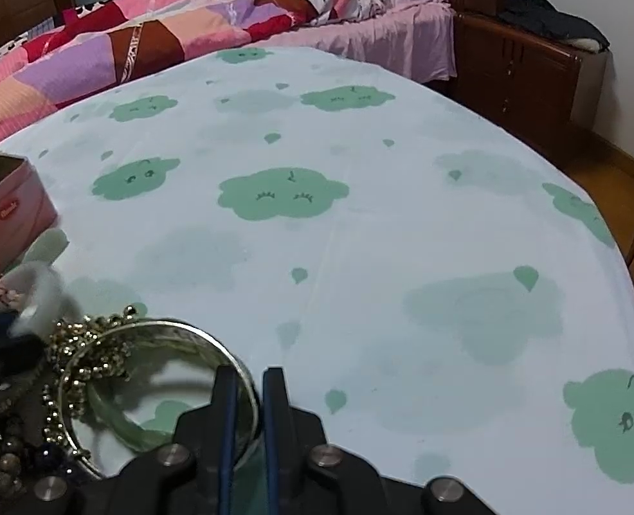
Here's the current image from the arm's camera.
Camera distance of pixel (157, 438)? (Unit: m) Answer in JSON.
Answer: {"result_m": 0.118}
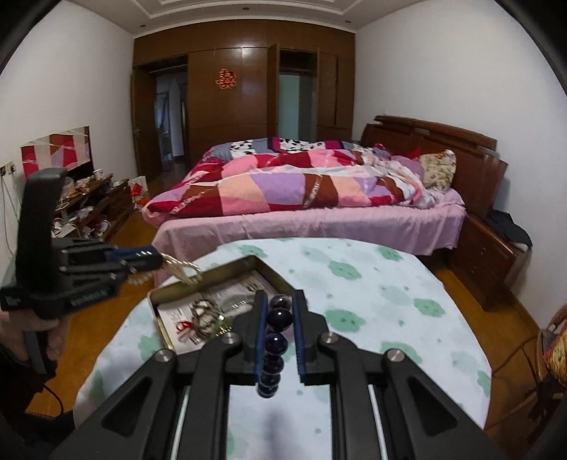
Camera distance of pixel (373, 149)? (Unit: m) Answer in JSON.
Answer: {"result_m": 2.017}
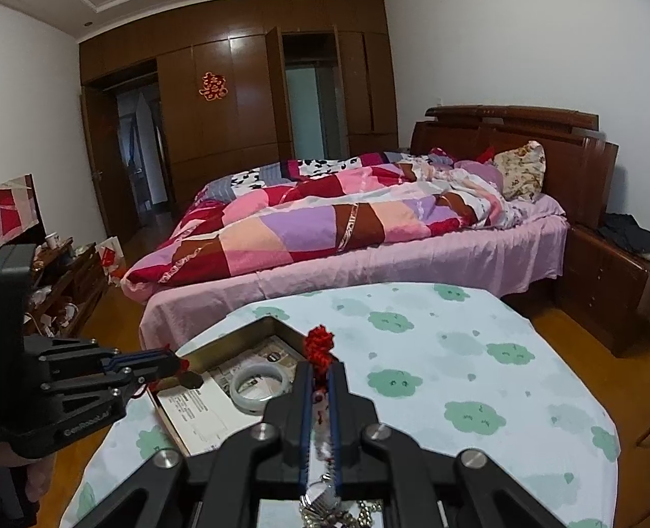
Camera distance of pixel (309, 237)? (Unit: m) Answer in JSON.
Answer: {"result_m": 1.057}
